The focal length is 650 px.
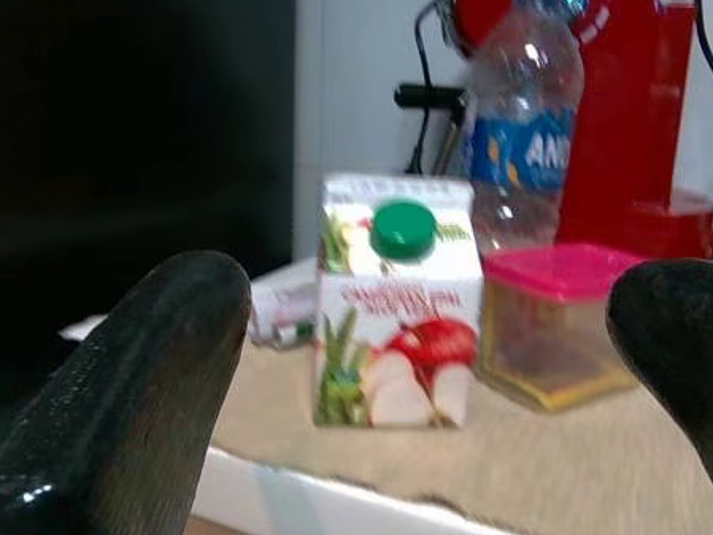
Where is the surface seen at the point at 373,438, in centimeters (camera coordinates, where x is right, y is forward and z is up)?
(0.8, 27.8, -7.3)

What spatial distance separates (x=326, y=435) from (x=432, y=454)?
4.6 centimetres

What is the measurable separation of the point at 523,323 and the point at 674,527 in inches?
4.21

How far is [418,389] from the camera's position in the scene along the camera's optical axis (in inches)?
11.05

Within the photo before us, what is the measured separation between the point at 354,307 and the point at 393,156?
1.823 feet

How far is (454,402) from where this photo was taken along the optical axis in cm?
28.4

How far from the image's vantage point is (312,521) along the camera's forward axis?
256 millimetres

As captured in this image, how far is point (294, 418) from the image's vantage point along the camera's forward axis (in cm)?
29.4

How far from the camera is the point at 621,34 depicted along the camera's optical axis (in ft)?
1.59

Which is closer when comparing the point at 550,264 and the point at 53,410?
the point at 53,410

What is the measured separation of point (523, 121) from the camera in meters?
0.34

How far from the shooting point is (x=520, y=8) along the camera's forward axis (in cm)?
35.0

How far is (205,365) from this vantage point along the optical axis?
84mm

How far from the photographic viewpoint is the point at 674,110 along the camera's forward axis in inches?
19.94

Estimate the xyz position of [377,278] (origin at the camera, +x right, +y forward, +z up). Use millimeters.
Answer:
(9, 268, -4)

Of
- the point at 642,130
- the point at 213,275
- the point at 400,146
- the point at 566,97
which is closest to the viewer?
the point at 213,275

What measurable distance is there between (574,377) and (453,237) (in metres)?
0.10

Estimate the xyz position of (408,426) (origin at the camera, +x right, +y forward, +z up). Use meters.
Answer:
(0.023, 0.286, -0.070)

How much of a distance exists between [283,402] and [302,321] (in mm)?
71

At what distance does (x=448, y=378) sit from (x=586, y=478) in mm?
68

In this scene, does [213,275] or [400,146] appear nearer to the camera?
[213,275]

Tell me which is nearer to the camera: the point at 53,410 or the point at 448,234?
the point at 53,410

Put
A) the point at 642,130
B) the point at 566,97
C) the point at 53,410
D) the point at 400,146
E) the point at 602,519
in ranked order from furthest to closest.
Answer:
the point at 400,146 > the point at 642,130 > the point at 566,97 > the point at 602,519 > the point at 53,410
